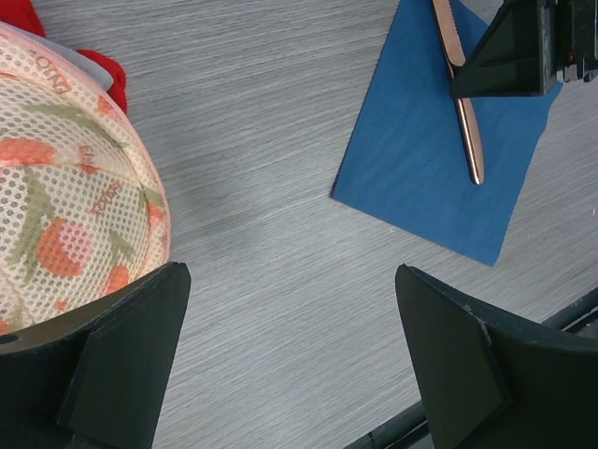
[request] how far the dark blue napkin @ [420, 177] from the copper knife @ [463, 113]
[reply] Best guess: 0.070 m.
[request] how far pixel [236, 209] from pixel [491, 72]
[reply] Best guess: 0.213 m.
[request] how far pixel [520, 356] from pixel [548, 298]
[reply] Best guess: 0.423 m.
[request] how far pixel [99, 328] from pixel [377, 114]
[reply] Best guess: 0.265 m.
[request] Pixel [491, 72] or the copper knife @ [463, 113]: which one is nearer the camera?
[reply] Pixel [491, 72] is closest.
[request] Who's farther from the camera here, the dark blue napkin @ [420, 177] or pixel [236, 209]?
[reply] The farther one is the dark blue napkin @ [420, 177].
